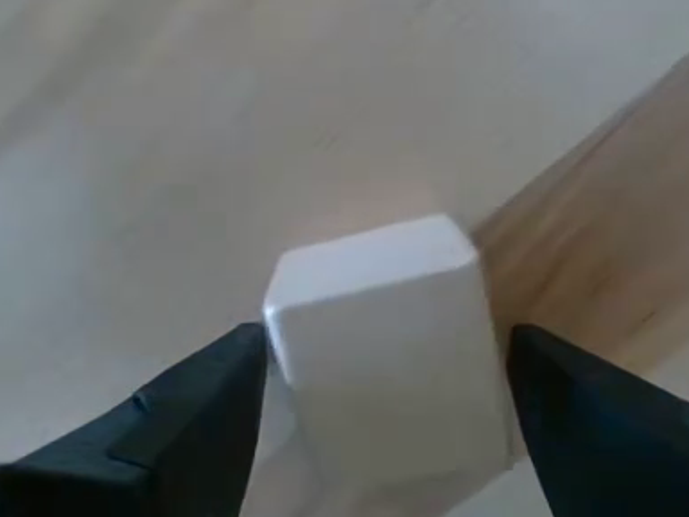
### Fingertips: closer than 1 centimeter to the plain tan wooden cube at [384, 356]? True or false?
False

